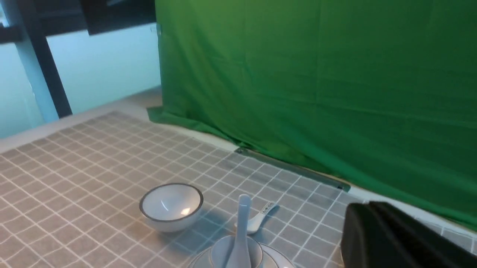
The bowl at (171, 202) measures 11cm across.
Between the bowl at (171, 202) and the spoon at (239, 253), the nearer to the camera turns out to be the spoon.
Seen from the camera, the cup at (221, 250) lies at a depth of 48cm.
